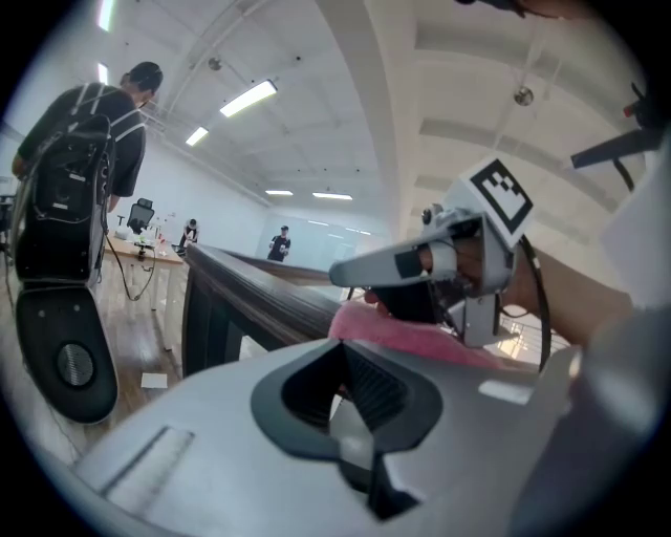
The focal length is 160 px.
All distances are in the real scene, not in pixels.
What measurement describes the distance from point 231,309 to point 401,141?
5.343 ft

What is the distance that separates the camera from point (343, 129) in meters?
2.648

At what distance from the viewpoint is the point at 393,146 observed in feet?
3.465

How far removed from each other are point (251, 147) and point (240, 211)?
2.323 meters

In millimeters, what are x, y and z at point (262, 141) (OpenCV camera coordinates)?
(-1978, -3156, 3375)

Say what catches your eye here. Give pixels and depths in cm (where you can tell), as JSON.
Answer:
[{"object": "handrail", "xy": [263, 295], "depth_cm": 18.1}, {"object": "pink-red cloth", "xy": [420, 338]}]

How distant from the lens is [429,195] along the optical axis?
3.600 m

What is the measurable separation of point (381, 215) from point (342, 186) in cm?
155.2

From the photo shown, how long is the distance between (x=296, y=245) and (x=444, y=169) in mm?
4790

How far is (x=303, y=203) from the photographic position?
5.811 m

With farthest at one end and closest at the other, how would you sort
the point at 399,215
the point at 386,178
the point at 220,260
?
1. the point at 399,215
2. the point at 386,178
3. the point at 220,260

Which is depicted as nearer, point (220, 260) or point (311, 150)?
point (220, 260)

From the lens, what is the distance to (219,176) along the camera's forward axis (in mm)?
4064

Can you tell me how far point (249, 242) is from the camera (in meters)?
5.735

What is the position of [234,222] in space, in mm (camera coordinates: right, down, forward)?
(-3687, -1354, 5015)

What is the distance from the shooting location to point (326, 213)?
5.630 metres

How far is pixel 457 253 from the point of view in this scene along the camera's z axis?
0.118 meters
